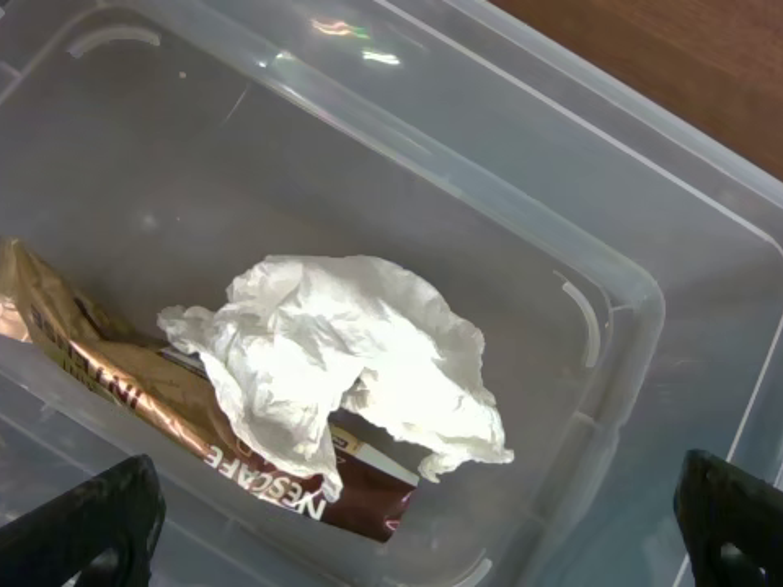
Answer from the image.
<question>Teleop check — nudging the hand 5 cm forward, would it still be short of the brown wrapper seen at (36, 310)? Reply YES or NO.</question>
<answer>YES.</answer>
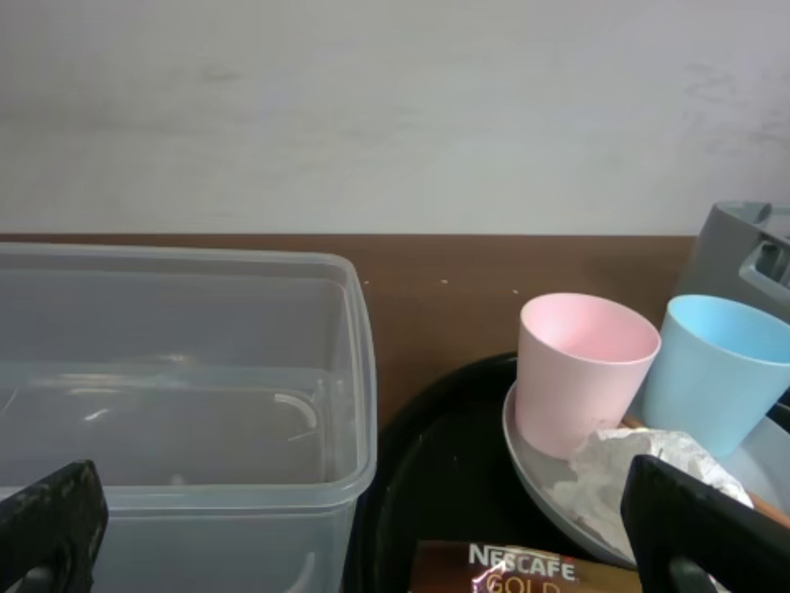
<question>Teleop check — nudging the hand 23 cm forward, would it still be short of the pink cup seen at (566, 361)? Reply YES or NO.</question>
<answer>NO.</answer>
